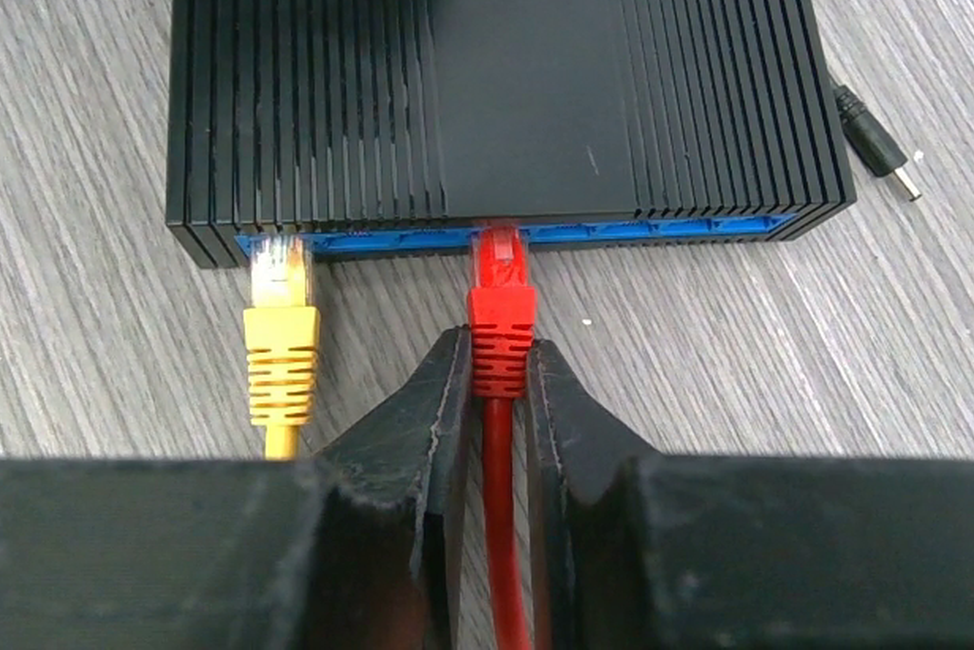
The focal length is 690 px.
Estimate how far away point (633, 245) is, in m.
0.163
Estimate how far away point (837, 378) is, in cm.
16.8
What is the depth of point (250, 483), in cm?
3.4
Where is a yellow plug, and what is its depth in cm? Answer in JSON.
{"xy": [283, 317], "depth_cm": 12.9}
